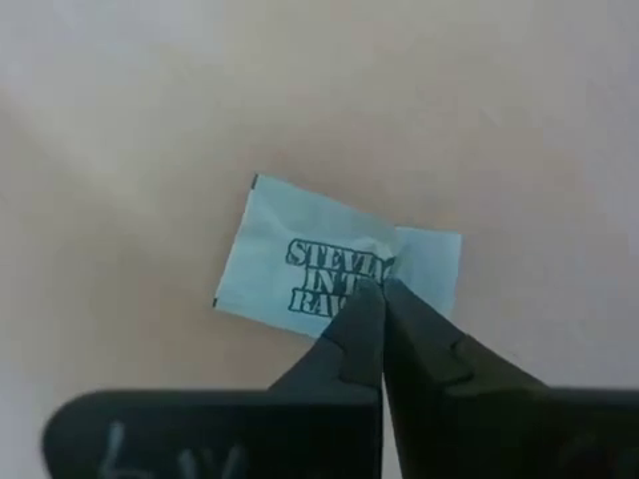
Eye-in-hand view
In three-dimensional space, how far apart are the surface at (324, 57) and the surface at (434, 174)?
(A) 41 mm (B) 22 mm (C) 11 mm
(A) 41 mm
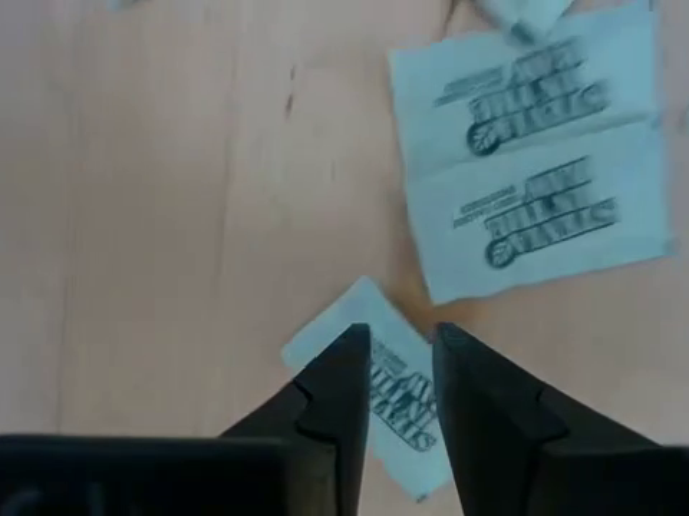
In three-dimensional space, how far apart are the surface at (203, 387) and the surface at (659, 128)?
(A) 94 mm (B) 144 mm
(B) 144 mm
